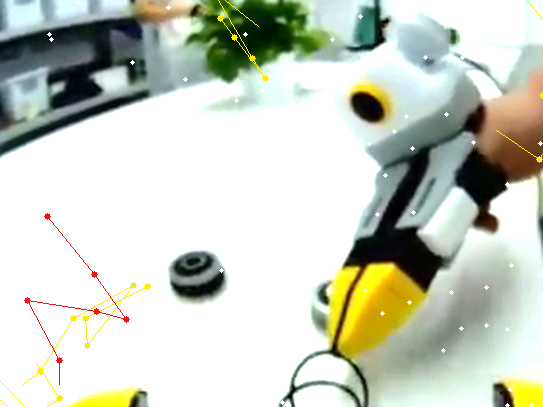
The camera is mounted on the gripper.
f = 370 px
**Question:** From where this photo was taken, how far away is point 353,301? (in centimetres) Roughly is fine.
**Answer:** 17 centimetres

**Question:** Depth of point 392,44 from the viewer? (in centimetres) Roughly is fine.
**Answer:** 19 centimetres

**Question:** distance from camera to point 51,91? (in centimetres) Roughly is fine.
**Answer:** 206 centimetres

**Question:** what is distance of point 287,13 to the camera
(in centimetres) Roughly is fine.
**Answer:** 83 centimetres

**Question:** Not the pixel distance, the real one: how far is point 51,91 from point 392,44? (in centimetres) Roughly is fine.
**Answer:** 250 centimetres

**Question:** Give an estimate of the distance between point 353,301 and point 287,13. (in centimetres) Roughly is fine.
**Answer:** 84 centimetres

